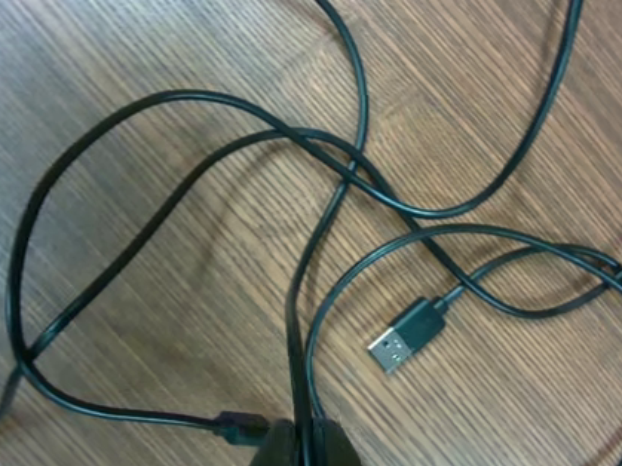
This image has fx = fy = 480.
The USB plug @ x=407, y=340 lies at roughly 18.2 cm from the camera.
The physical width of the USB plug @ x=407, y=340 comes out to 1.4 cm.
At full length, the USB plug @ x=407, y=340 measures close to 3.7 cm.
